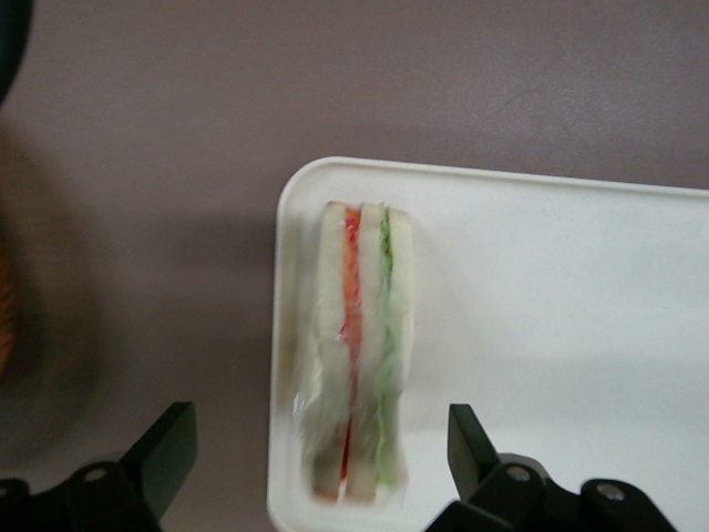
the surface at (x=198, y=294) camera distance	28.3 cm
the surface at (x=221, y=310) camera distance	28.4 cm
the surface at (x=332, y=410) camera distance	20.8 cm
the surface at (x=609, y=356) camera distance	25.9 cm
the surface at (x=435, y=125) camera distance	24.1 cm
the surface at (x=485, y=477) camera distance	11.0 cm
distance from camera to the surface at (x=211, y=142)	25.9 cm
